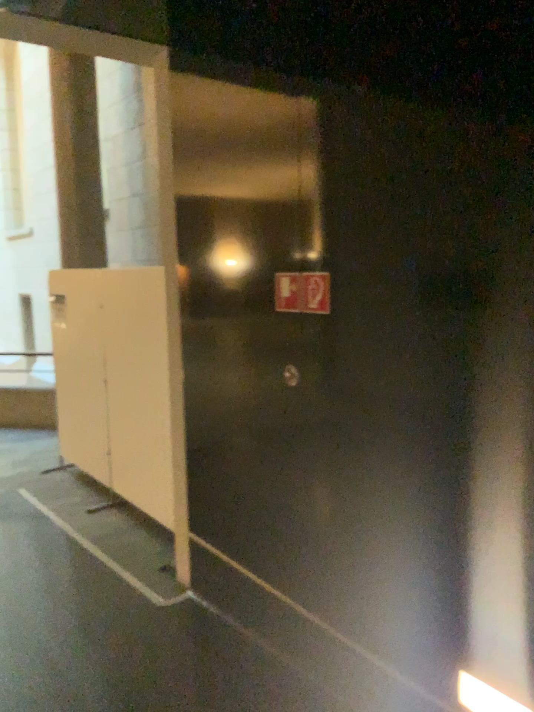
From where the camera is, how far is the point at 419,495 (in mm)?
1930

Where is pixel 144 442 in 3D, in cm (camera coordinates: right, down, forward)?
(-91, 71, 450)

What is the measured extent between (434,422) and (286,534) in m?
1.02

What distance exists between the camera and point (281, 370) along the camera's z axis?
8.08 feet

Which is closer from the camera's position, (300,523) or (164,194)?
(300,523)

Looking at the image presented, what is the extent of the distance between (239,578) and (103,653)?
0.71 meters

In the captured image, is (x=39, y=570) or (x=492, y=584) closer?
(x=492, y=584)

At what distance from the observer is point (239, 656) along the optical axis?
103 inches

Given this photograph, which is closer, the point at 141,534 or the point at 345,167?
the point at 345,167

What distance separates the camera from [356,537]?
219 cm

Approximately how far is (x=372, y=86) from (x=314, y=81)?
32 centimetres

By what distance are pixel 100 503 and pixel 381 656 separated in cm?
324

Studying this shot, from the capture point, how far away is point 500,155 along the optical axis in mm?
1590

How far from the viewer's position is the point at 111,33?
2.70 metres

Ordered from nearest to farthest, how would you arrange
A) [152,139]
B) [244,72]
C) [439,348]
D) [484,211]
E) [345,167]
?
[484,211] → [439,348] → [345,167] → [244,72] → [152,139]

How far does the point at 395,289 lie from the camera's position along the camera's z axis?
1936 mm

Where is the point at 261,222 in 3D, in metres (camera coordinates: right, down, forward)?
(-0.02, -0.52, 2.46)

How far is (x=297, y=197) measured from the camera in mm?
2246

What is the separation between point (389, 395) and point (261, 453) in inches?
32.7

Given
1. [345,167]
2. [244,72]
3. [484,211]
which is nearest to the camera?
[484,211]

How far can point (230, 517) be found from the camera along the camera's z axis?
303 centimetres

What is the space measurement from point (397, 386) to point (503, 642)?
801mm

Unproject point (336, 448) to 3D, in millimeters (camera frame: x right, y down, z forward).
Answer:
(264, 372, 2238)
